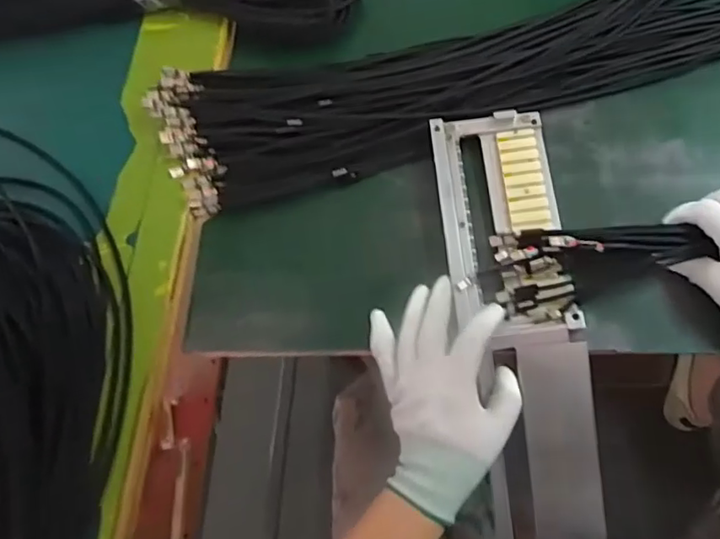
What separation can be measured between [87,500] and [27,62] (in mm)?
475

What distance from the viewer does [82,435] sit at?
476 mm

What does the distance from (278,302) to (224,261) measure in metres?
0.060

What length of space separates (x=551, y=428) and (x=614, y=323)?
0.100 meters

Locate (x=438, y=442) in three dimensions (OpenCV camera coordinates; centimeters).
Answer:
(5.8, 12.5, 41.2)

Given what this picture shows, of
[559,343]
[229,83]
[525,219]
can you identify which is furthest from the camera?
[229,83]

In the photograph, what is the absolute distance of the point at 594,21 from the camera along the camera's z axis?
518 mm

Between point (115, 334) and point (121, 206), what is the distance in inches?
4.57

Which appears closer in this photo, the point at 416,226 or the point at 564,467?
the point at 564,467

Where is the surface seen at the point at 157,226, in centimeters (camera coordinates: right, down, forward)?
(-17.1, -3.7, 51.9)

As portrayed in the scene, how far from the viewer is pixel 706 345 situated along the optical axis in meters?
0.423

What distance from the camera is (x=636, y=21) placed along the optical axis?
514 mm

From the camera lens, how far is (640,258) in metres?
0.451

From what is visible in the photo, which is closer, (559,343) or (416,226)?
(559,343)

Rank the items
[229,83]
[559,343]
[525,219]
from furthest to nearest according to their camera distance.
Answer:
[229,83] > [525,219] > [559,343]

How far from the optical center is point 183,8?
23.05 inches

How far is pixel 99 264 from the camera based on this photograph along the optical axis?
0.516m

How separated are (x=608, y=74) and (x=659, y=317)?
0.235m

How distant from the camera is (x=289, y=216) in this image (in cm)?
52.7

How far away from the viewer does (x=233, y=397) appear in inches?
44.31

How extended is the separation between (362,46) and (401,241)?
9.44 inches

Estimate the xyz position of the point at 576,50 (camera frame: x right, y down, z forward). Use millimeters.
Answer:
(203, -207, 517)
